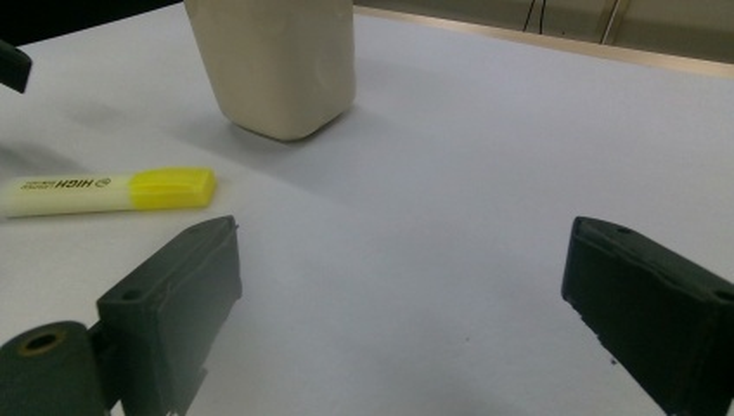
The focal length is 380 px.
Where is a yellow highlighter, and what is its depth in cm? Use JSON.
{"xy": [167, 188], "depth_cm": 20.0}
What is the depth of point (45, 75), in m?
0.361
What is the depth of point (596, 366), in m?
0.133
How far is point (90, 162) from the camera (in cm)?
24.5
